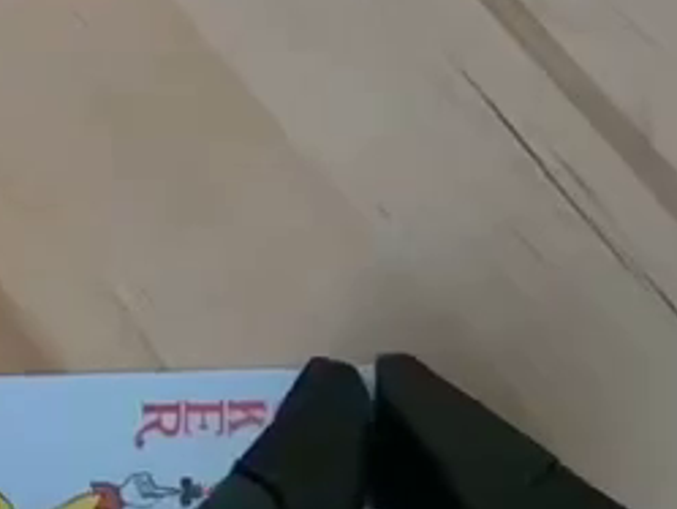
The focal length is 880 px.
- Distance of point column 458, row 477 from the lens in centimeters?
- It's 7.3 cm away.
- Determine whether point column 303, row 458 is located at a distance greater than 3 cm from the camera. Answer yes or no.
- yes
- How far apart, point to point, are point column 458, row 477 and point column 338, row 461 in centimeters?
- That's roughly 1.0 cm.
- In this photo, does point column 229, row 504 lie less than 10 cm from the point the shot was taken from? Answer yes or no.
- yes
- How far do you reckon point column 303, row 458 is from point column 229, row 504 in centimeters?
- I get 1.0 cm.
